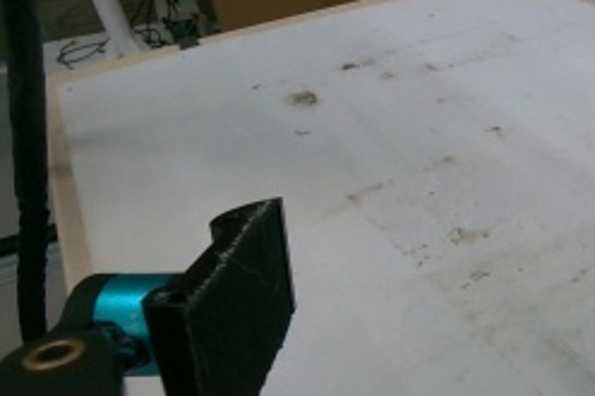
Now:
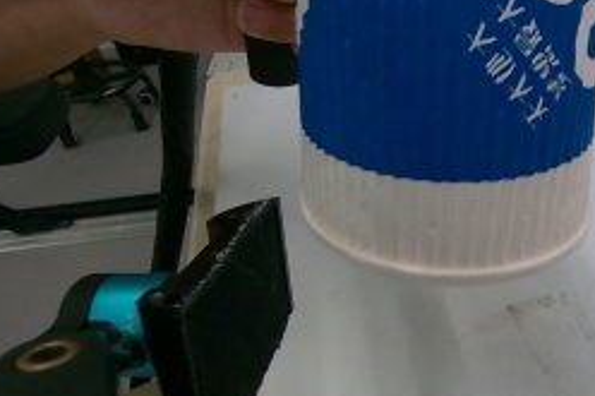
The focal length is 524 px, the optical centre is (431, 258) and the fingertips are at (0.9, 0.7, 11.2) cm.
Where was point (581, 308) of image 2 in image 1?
[405, 185]
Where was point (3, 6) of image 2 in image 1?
out of view
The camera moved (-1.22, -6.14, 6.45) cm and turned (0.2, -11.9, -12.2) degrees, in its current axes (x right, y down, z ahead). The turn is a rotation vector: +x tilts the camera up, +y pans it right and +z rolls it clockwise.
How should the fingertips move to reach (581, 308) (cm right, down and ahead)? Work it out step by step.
Match in image 1: (405, 185)
Lens distortion: small
With the camera's turn undone = (405, 185) rotated by (-0.2, 11.9, 12.2) degrees = (530, 194)
Disparity in y = 194 - 308 = -114 px
Pixels from centre = 194 - 258 = -64 px
Depth = (focal length · move down - pixels from centre · move ahead) / disparity = (524 · (-6.14) - (-64) · 6.45) / (-114) = (-3217.36 - (-412.8)) / (-114) = -2804.56 / (-114) = 24.6 cm
Right of the camera = (x - centre x) · depth / focal length = (581 - 431) · 24.6 / 524 = 7.0 cm
Down from the camera = (y - centre y) · depth / focal length = (308 - 258) · 24.6 / 524 = 2.3 cm
Offset = (right, down, depth) - fingertips = (7.0, 2.3, 24.6) - (0.9, 0.7, 11.2) = (6.1, 1.6, 13.4) cm
If I closed now, would that point be between the fingertips? no
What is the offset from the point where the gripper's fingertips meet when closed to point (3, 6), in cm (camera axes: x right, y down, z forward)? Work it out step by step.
Match in image 1: out of view, so can't triangulate
Depth ≈ 22.9 cm
Right of the camera ≈ -18.9 cm
Down from the camera ≈ -11.1 cm
Offset = (right, down, depth) - fingertips = (-18.9, -11.1, 22.9) - (0.9, 0.7, 11.2) = (-19.8, -11.8, 11.7) cm
If I closed now, would that point be between the fingertips? no
